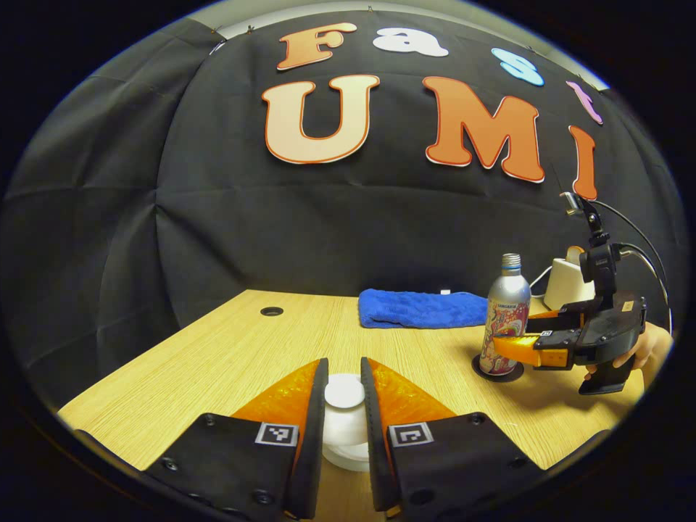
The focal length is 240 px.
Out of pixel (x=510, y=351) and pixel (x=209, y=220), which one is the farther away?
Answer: Pixel (x=209, y=220).
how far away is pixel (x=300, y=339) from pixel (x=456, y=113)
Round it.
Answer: 69 centimetres.
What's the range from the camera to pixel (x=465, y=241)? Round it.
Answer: 55 centimetres.
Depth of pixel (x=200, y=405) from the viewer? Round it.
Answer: 18 centimetres.
